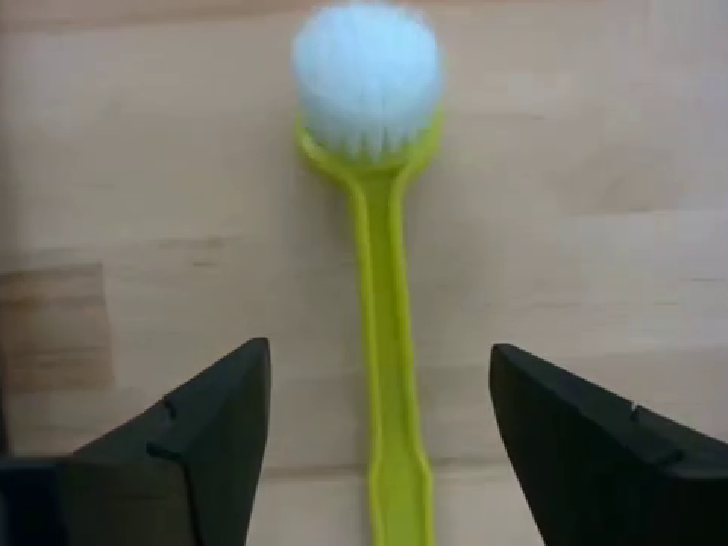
Is the yellow-green brush located at (376, 304) less than 6 cm from the gripper's fingertips?
Yes

